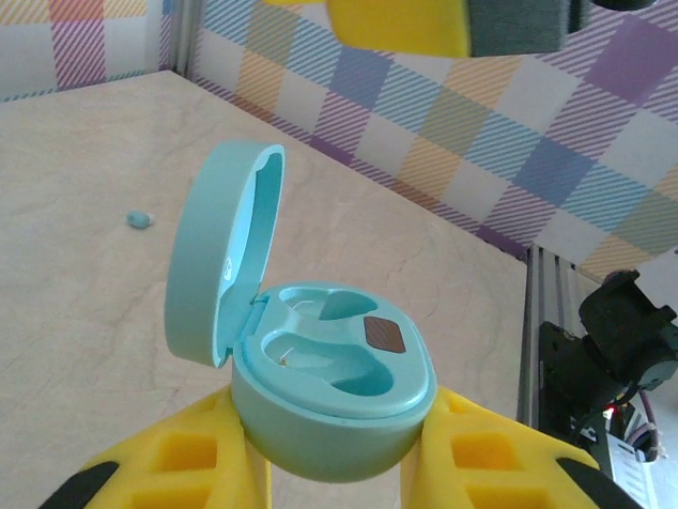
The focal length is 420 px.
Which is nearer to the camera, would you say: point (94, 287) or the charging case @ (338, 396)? the charging case @ (338, 396)
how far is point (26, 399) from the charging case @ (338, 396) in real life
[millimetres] 313 millimetres
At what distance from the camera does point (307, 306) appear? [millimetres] 107 millimetres
